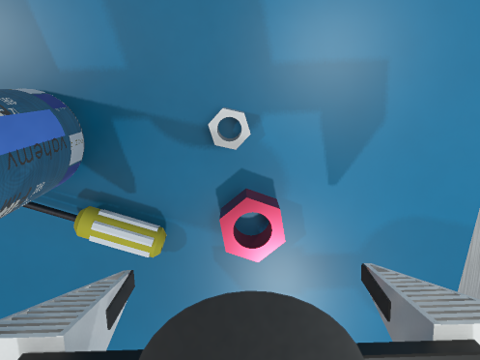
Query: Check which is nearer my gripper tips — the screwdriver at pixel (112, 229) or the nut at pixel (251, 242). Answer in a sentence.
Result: It's the nut.
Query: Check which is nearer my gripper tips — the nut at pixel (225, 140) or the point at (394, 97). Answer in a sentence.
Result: It's the nut at pixel (225, 140).
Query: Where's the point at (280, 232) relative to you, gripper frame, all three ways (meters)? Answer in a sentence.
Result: It's 0.017 m to the right, 0.009 m up and 0.029 m forward.
